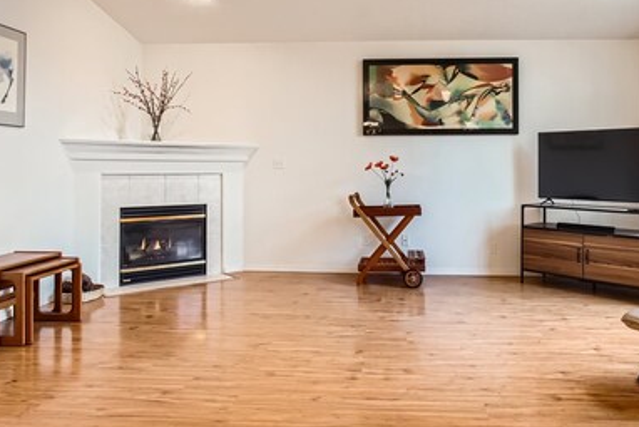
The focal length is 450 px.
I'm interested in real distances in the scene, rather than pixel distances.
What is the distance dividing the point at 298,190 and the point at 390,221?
1.04 m

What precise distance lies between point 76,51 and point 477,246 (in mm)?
4183

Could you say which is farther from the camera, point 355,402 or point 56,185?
point 56,185

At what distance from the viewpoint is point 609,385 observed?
2.25m

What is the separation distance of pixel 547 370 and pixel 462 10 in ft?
10.1

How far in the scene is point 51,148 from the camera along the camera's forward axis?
159 inches

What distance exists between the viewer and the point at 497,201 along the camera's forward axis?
4521 millimetres

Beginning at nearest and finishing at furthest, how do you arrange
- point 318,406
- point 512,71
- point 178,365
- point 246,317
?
point 318,406
point 178,365
point 246,317
point 512,71

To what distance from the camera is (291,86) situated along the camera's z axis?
485 cm

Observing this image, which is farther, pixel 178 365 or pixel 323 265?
pixel 323 265

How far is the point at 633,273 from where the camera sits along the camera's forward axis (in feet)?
11.5

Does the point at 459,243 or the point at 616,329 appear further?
the point at 459,243

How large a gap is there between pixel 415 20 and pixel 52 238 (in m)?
3.70

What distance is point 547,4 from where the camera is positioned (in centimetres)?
365

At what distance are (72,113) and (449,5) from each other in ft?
11.4

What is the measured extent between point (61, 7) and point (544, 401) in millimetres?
4505

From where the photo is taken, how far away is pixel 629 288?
150 inches

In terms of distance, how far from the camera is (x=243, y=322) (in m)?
3.49

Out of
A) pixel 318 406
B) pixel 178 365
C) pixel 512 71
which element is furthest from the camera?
pixel 512 71

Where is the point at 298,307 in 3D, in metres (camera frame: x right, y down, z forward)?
(-0.13, 0.72, 3.79)

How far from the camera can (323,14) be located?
4.19 m

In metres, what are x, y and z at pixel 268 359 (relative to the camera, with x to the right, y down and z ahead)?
(-0.27, 0.82, 2.82)

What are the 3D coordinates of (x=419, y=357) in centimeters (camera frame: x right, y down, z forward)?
(60, 83, 272)
